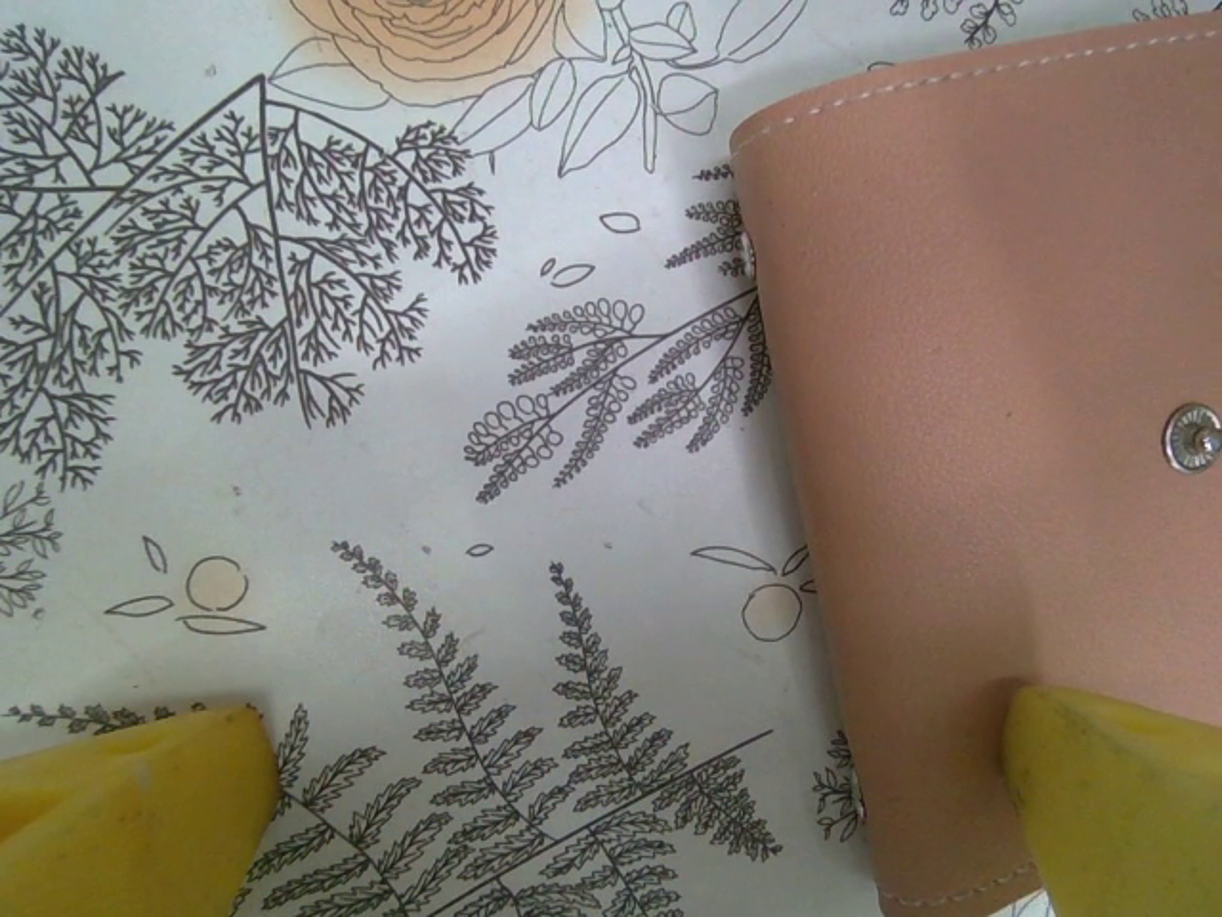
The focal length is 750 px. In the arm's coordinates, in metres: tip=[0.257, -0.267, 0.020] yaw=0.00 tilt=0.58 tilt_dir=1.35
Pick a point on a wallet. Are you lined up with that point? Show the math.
Wallet: at (986, 228)
Where the gripper would land: (625, 720)
Offset right in the image ≈ 0.042 m
Offset up in the image ≈ 0.060 m
Image right, in the arm's axes = (cos(yaw), sin(yaw)) = (cos(0.00), sin(0.00)) = (1.000, 0.000)
Image up, in the arm's axes = (-sin(yaw), cos(yaw)) = (0.000, 1.000)
Move = offset right × image right + offset up × image up = 0.042 × (1.000, 0.000) + 0.060 × (0.000, 1.000) = (0.042, 0.060) m
New position = tip + move = (0.257, -0.267) + (0.042, 0.060) = (0.299, -0.207) m
Distance to move = √(0.042² + 0.060²) = 0.073 m
Lined up (within 0.02 m)? 0.073 ≥ 0.02, so no
